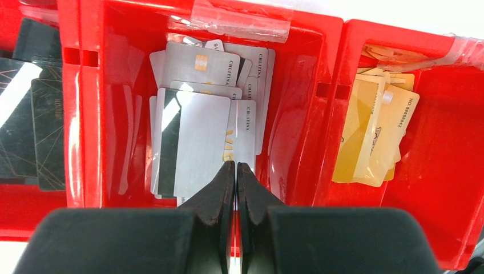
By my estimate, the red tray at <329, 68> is 0.12 meters from the camera.
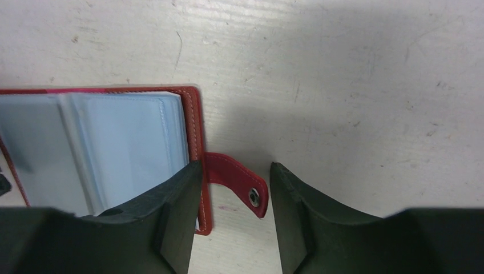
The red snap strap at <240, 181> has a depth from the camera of 0.14 meters.
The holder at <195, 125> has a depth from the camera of 0.15 meters.
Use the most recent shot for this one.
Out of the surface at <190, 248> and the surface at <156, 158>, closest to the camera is the surface at <190, 248>.
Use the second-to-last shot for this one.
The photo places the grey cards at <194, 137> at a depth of 0.19 meters.
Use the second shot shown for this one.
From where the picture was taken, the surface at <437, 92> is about 0.12 meters away.
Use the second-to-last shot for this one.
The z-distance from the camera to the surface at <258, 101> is 0.20 meters.
